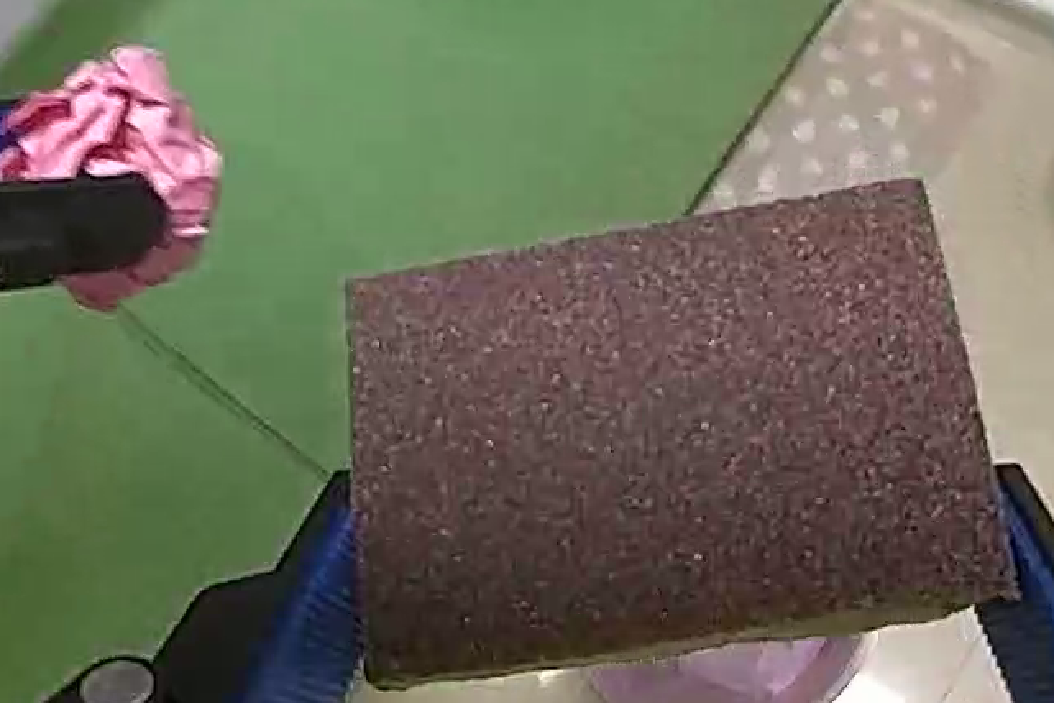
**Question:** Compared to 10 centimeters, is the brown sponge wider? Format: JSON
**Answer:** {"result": false}

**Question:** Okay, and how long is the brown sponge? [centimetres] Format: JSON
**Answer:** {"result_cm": 6.9}

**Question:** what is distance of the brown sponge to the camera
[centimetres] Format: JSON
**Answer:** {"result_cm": 10.6}

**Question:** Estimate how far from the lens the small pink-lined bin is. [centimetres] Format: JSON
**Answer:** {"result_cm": 75.5}

